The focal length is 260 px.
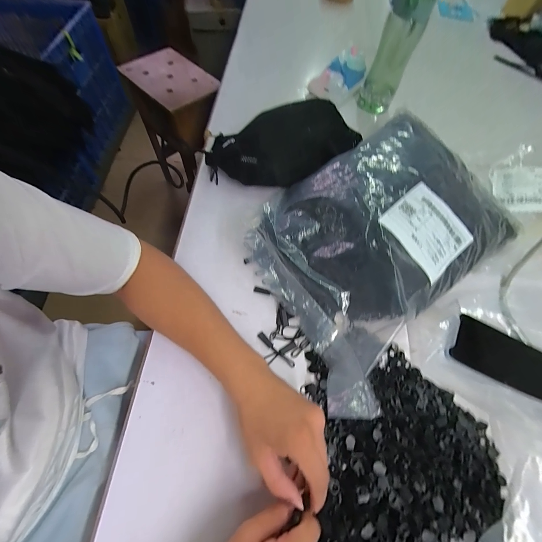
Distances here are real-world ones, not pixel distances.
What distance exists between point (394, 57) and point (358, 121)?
12.6cm

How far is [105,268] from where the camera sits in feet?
0.92

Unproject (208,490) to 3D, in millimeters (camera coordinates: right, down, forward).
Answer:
(-66, 234, 281)

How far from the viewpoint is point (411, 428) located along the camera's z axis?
304mm

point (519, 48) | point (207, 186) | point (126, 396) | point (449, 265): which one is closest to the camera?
point (449, 265)

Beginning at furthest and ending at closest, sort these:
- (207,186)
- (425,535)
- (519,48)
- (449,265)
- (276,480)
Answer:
(519,48), (207,186), (449,265), (425,535), (276,480)

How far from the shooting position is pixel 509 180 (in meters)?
0.48

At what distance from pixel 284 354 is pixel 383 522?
0.19 meters

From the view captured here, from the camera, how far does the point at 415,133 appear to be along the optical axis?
410mm

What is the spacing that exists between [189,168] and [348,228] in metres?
1.13

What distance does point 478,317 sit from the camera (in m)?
0.38

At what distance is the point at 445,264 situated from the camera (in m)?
0.32

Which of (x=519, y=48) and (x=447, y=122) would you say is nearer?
(x=447, y=122)

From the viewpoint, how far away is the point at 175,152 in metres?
1.21

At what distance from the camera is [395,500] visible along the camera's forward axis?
0.27 m

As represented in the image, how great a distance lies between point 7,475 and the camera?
276 mm

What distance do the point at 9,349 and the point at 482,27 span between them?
1.41 meters

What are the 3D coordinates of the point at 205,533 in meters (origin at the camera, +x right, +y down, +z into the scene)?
(-0.066, 0.263, 0.263)

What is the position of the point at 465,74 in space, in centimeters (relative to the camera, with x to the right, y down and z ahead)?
(47.3, -47.8, 63.9)

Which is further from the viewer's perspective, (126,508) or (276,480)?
(126,508)

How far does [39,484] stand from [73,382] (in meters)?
0.11

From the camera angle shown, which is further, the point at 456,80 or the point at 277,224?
the point at 456,80

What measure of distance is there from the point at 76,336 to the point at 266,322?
0.31 meters
